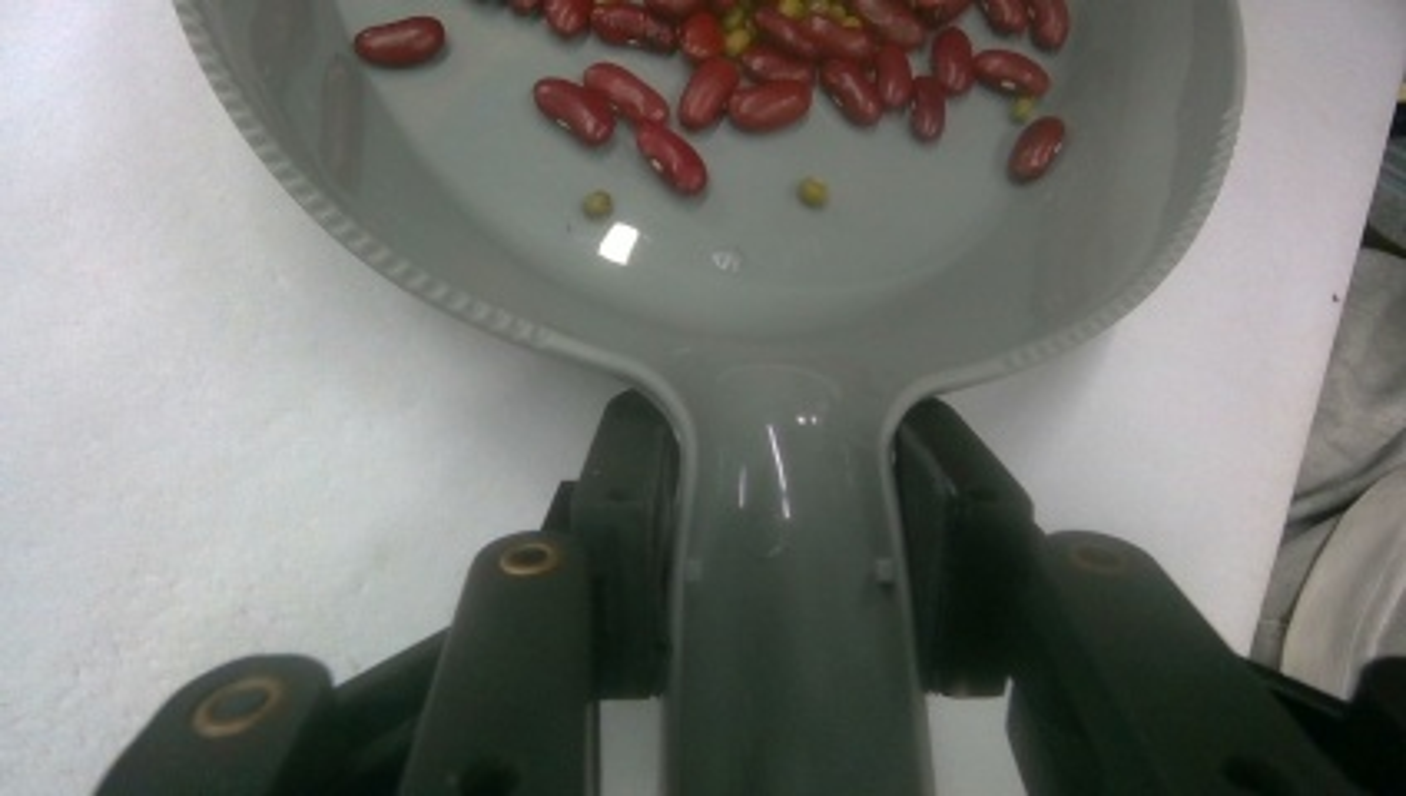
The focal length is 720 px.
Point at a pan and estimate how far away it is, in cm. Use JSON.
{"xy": [784, 310], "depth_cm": 11.4}
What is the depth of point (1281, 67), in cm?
18.4
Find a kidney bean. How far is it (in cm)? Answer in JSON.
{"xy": [402, 41], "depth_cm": 11.2}
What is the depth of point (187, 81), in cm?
12.3
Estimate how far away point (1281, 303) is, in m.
0.160
